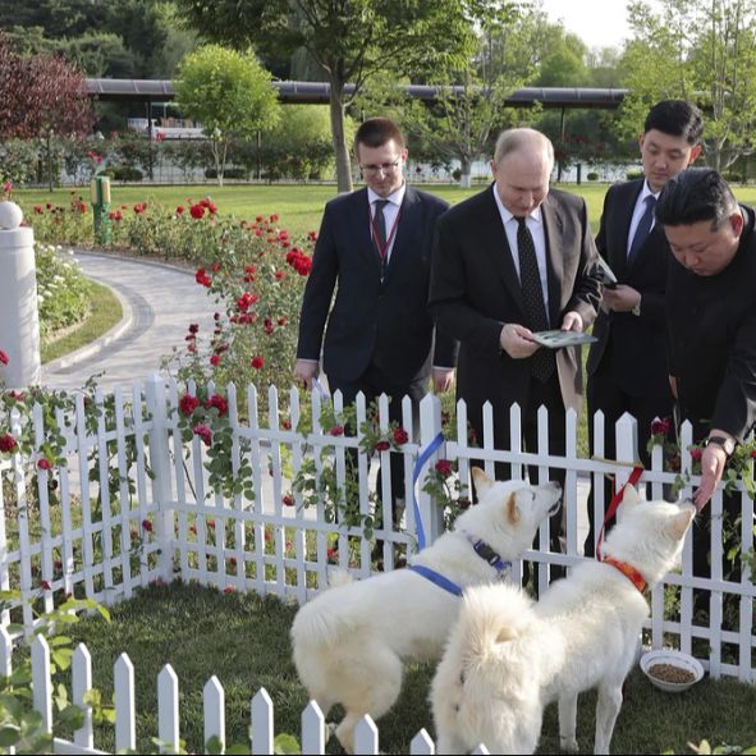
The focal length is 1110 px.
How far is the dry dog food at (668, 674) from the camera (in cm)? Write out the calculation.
Endpoints: (649, 667), (693, 681)
Actual size ≈ 17.5 cm
Size in the image = √((693 − 649)² + (681 − 667)²) = 46 px
Distance from the camera = focal length × actual size / size in the image = 1110 × 17.5 / 46 = 422.3 cm
